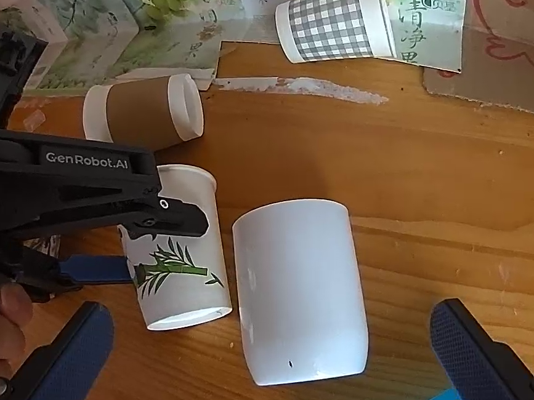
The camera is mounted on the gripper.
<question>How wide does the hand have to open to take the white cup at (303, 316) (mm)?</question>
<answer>around 61 mm</answer>
